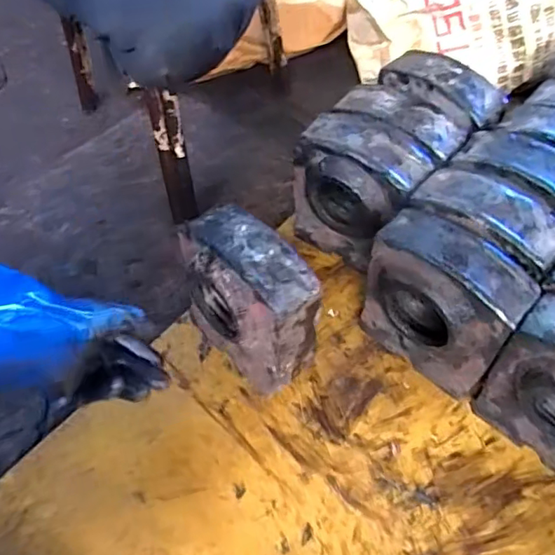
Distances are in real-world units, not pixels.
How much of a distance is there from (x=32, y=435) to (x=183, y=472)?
0.590 ft

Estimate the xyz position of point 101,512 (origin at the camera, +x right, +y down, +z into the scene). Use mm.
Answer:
(-181, 242, 569)

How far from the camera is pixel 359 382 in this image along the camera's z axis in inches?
25.27

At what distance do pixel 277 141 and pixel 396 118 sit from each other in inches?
11.36

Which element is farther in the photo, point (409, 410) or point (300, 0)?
point (300, 0)

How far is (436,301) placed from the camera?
522mm

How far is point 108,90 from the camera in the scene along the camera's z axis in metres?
0.928

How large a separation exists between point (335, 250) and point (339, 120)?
169mm

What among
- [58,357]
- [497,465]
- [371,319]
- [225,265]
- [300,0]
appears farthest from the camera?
[300,0]

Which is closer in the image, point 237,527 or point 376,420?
point 237,527

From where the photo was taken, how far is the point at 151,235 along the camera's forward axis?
2.559ft

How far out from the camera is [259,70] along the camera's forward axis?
3.179 ft

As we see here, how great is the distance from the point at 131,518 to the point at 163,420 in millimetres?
105

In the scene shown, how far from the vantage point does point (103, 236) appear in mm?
782

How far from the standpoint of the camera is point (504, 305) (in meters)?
0.503

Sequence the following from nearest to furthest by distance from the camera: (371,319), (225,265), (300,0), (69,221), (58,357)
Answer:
1. (58,357)
2. (225,265)
3. (371,319)
4. (69,221)
5. (300,0)

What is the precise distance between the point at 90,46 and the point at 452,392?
0.739 meters

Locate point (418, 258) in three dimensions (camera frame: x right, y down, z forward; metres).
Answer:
(0.134, -0.018, 0.527)

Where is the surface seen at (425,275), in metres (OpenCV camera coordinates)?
(0.141, -0.002, 0.528)

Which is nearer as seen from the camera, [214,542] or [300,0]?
[214,542]

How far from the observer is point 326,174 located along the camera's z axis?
61.8 cm

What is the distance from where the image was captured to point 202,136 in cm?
88.6
